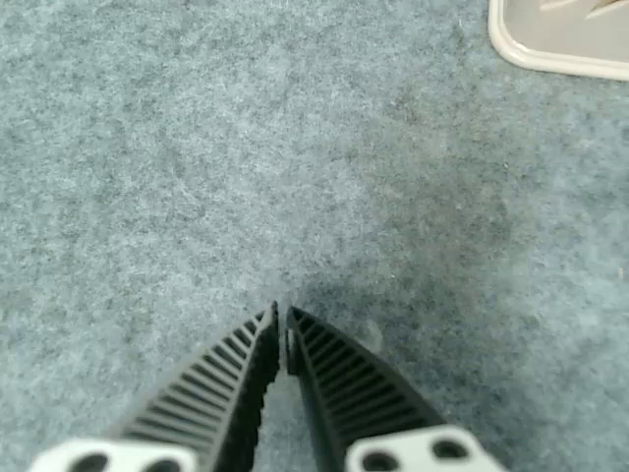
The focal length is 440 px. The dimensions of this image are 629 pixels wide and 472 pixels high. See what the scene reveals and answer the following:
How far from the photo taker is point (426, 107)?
0.594ft

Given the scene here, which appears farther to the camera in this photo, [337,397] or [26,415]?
[26,415]

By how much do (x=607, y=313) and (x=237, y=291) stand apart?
0.132 meters

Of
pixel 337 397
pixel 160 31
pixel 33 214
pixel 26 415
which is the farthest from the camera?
pixel 160 31

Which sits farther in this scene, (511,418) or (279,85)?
(279,85)

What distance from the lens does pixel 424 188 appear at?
0.560 feet

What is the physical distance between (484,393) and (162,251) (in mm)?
122

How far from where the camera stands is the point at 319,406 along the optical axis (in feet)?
0.284

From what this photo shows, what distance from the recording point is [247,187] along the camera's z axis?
0.170 metres

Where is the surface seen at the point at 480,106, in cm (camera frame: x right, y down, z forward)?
(6.8, -5.3, 18.1)

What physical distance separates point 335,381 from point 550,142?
13.9cm

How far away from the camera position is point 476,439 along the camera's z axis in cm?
14.5

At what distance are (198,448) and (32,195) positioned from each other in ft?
0.445

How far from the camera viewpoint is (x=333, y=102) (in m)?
0.181

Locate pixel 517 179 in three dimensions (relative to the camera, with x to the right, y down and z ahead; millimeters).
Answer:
(79, -22, 172)

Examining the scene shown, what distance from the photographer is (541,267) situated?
162 mm

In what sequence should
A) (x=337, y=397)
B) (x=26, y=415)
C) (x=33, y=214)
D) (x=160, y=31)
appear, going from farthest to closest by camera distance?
(x=160, y=31)
(x=33, y=214)
(x=26, y=415)
(x=337, y=397)

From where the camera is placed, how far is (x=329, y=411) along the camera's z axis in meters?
0.085

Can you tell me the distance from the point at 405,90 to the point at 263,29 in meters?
0.067

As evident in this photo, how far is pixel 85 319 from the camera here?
0.155m

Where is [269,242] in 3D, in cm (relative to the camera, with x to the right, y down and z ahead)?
(-1.6, 0.2, 16.3)

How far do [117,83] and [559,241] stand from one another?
0.605 ft

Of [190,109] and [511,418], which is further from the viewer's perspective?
[190,109]
